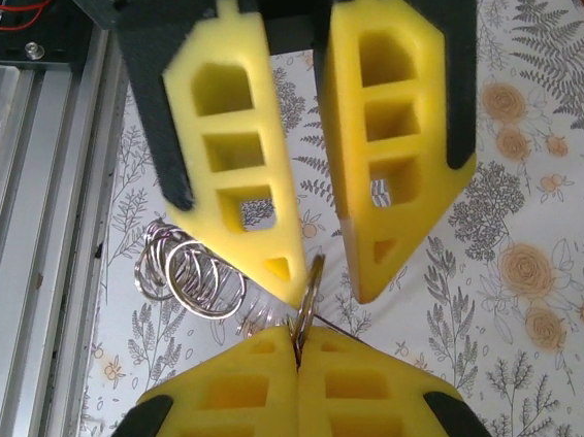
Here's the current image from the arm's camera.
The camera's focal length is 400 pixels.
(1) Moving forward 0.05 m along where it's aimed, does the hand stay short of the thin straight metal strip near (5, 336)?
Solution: yes
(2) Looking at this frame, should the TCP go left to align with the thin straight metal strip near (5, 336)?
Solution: yes
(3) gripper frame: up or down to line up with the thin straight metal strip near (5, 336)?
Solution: down
